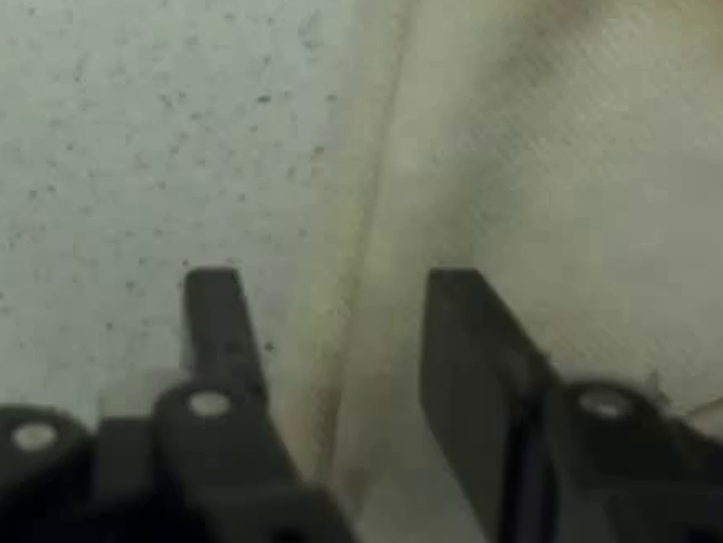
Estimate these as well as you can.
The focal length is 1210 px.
Give the depth of the spot at (4,447) relative to the camera. Give it in cm. Digits only.
11.4
I want to know how far the cloth located at (629,139) is from the camera. Give it in cm. Digits only.
23.8
distance camera the spot at (121,57)
Give it in cm. Digits only.
24.6
Does the gap between the lens and the spot at (541,25) exceed 46 centimetres? Reply YES or NO.
NO
